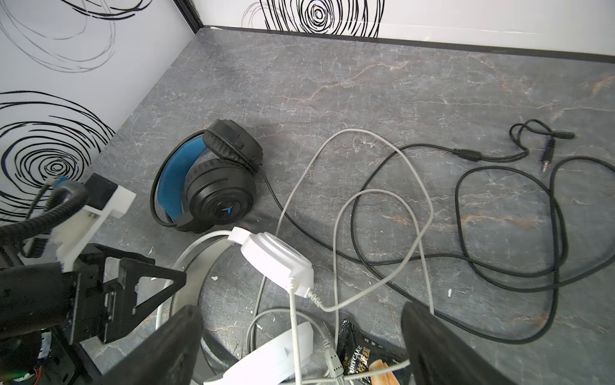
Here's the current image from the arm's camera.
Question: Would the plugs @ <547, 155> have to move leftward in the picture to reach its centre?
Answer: yes

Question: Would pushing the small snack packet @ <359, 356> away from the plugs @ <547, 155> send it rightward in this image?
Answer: no

